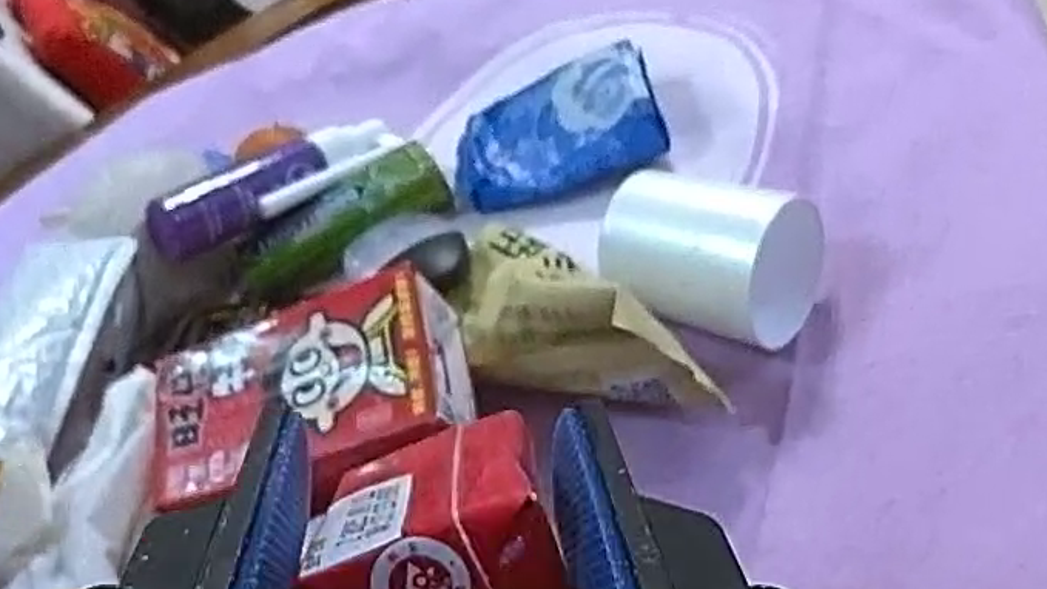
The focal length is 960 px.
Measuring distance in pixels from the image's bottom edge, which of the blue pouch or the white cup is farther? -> The blue pouch
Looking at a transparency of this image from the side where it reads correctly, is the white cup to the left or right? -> Right
